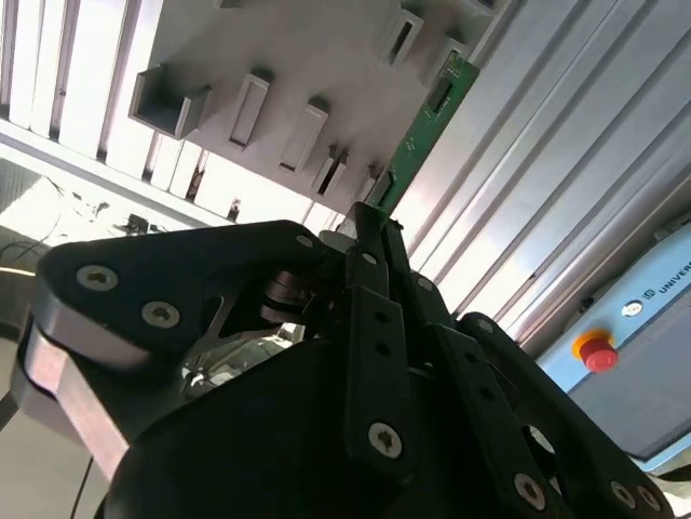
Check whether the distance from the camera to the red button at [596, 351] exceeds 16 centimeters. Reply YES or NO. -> YES
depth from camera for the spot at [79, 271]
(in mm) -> approx. 74 millimeters
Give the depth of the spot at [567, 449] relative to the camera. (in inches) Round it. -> approx. 4 inches
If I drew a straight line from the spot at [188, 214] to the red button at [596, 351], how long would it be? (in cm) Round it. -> approx. 38 centimeters
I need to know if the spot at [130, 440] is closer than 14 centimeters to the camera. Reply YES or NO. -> YES
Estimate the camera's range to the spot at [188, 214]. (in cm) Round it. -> approx. 39 centimeters
